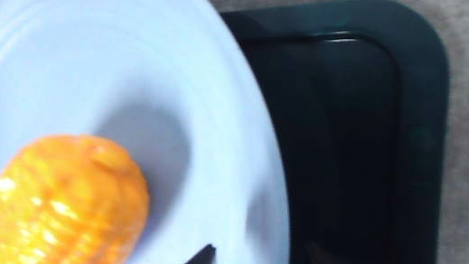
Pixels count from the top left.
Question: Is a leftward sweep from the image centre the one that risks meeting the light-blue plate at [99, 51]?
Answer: Yes.

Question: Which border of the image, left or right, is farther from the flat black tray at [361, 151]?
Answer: Left.

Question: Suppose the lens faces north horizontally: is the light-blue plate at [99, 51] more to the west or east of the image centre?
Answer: West.

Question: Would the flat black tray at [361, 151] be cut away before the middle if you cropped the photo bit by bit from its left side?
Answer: No.

